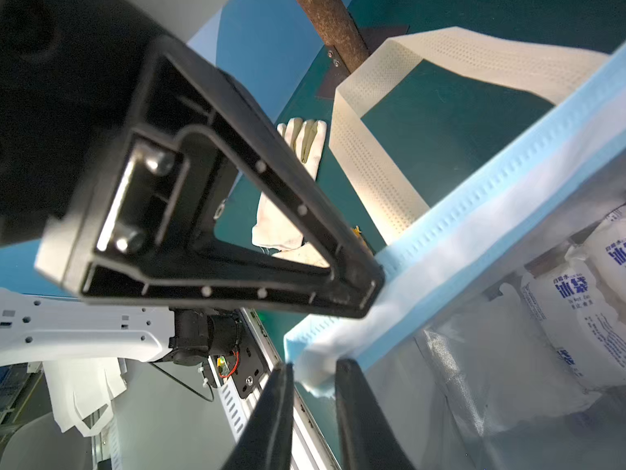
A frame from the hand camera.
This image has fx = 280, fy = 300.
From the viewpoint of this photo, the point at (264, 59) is 56.6 centimetres away.
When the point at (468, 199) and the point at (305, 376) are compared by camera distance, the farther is the point at (305, 376).
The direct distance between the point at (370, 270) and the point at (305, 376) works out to 4.8 centimetres.
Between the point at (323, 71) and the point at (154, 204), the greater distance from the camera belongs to the point at (323, 71).
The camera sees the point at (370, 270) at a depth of 8.1 centimetres.
